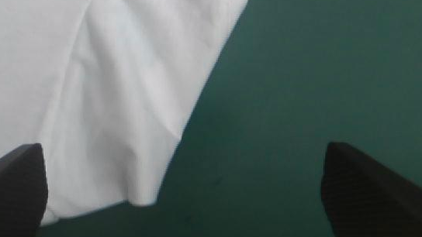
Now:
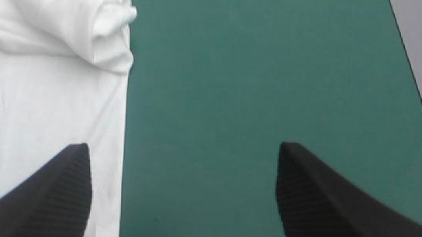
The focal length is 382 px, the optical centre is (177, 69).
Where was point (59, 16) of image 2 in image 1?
out of view
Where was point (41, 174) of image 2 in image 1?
on the gripper
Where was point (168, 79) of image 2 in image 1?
out of view
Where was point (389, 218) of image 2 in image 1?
on the gripper
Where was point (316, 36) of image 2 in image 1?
out of view
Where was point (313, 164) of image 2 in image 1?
on the gripper
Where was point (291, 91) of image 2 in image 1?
out of view
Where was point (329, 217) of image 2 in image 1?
on the gripper
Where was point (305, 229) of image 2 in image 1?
on the gripper
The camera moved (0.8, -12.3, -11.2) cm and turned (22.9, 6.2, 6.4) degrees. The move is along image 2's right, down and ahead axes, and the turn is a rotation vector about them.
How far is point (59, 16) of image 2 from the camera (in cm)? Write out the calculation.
Match in image 1: out of view, so can't triangulate
Depth ≈ 40.3 cm
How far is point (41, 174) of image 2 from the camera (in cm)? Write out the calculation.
Match in image 1: it moves with the camera, so can't triangulate
Depth ≈ 9.7 cm
